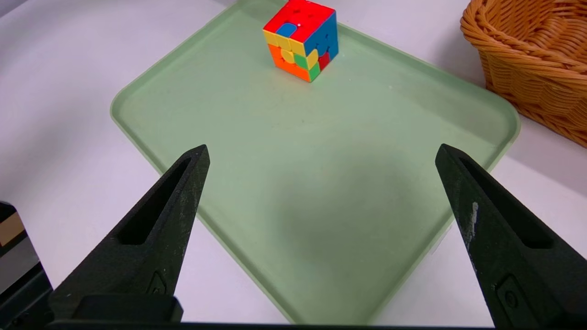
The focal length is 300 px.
Input: How far does the camera sit from the orange-tan basket @ <528, 59>?
Output: 19.9 cm
Input: Checking: how far is the tray @ <229, 129> from my camera right now?
Output: 32.5 cm
Input: Depth of the cube @ <301, 39> from the viewer?
Output: 28.9 cm
Input: From the viewpoint of this shot, is point <264, 137> under 80 cm away? Reply YES or NO.
Output: YES
Input: Compute the depth of point <456, 114> in camera coordinates.
Output: 28.3 cm
